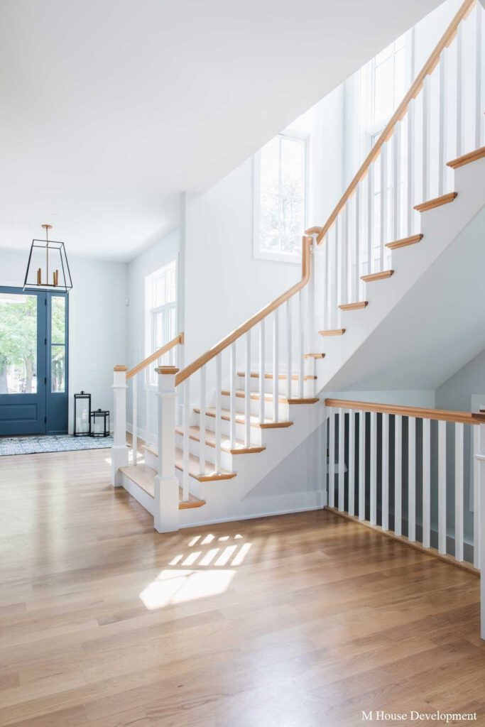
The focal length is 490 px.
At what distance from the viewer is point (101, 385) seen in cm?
795

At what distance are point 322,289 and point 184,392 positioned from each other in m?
1.28

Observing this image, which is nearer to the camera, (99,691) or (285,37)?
(99,691)

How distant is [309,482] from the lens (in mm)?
3932

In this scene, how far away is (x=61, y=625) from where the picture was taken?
216cm

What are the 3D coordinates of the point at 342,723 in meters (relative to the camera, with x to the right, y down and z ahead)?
(0.32, 1.14, 1.55)

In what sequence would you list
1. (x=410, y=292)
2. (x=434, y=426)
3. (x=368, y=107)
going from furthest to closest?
(x=368, y=107) → (x=434, y=426) → (x=410, y=292)

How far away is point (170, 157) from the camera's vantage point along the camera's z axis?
13.1 feet

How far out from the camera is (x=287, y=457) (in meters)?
3.80

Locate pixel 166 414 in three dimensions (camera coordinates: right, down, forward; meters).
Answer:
(-0.51, 0.34, 3.31)

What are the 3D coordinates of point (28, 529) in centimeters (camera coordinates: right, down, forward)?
(-148, 115, 339)

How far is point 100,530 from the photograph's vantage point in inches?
133

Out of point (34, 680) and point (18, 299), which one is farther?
point (18, 299)

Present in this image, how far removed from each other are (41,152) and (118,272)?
4154 millimetres

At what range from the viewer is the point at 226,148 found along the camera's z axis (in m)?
3.82

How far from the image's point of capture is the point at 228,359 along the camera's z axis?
498 cm

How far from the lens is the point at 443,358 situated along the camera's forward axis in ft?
12.8

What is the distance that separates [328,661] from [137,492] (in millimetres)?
2504

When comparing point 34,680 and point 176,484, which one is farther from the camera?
point 176,484

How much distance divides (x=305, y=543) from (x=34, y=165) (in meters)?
3.71

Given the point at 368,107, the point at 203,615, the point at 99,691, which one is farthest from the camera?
the point at 368,107

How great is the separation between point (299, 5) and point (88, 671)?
2977mm

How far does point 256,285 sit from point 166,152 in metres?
1.74
